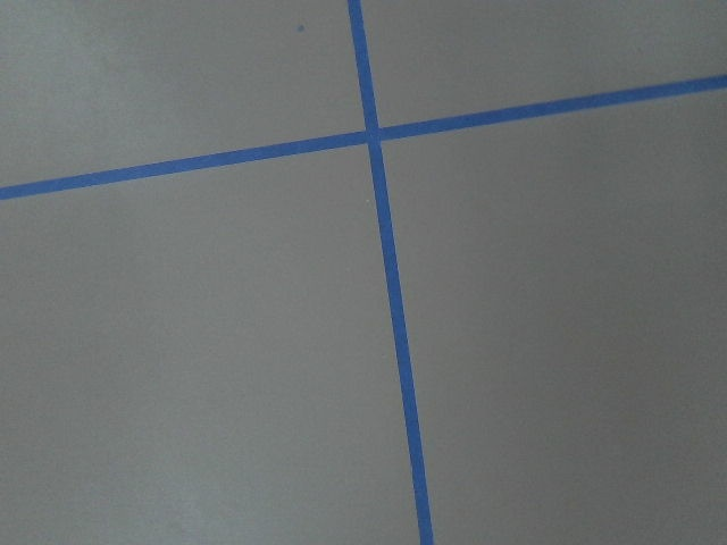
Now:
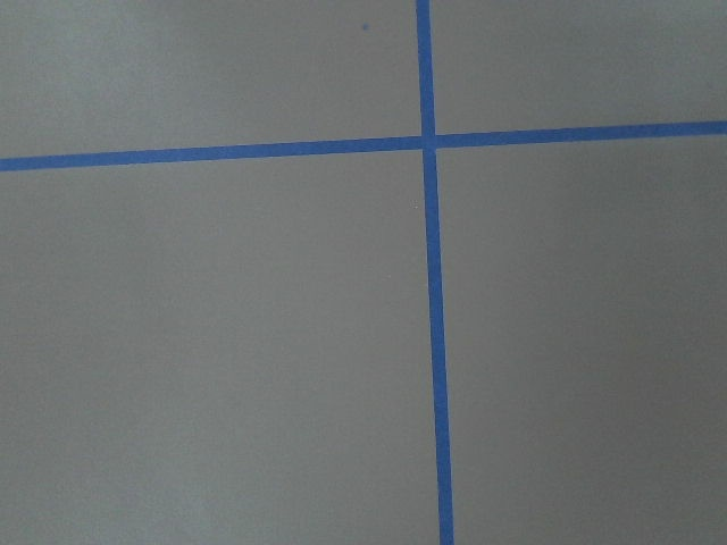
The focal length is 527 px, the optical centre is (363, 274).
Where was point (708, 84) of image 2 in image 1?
[640, 51]
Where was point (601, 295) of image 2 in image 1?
[551, 268]
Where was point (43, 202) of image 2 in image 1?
[16, 229]
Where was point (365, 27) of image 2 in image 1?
[301, 30]
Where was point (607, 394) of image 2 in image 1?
[564, 362]
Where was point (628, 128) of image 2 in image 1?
[565, 103]
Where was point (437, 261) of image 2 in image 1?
[392, 250]
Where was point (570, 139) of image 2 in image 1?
[509, 119]
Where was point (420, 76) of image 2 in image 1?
[359, 72]
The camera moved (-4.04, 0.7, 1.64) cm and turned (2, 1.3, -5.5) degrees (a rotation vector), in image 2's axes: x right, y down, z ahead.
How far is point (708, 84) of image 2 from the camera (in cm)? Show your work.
In image 1: (640, 51)
Lens distortion: small
Corrected for the turn = (640, 51) rotated by (-2, -1.3, 5.5) degrees = (640, 101)
Disparity in x = 640 − 708 = -68 px
Pixels from centre = 640 − 363 = 277 px
Depth = (focal length × move right − pixels from centre × move ahead) ÷ disparity = (527 × (-4.04) − 277 × 1.64) ÷ (-68) = (-2129.08 − 454.28) ÷ (-68) = -2583.36 ÷ (-68) = 38.0 cm
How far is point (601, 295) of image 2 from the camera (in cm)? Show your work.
In image 1: (551, 268)
Lens distortion: small
Corrected for the turn = (551, 268) rotated by (-2, -1.3, 5.5) degrees = (537, 304)
Disparity in x = 537 − 601 = -64 px
Pixels from centre = 537 − 363 = 174 px
Depth = (focal length × move right − pixels from centre × move ahead) ÷ disparity = (527 × (-4.04) − 174 × 1.64) ÷ (-64) = (-2129.08 − 285.36) ÷ (-64) = -2414.44 ÷ (-64) = 37.7 cm
